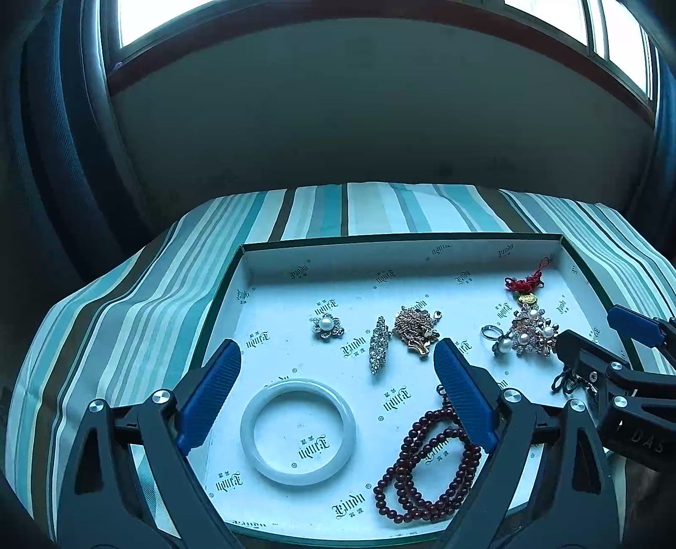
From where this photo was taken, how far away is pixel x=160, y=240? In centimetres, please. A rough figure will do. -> Approximately 37 cm
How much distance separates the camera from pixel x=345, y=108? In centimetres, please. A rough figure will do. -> Approximately 50 cm
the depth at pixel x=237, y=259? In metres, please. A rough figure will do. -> Approximately 0.21 m
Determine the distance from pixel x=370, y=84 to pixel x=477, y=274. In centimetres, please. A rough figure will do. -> Approximately 48 cm
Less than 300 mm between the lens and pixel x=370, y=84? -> Nope
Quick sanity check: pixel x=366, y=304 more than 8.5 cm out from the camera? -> Yep
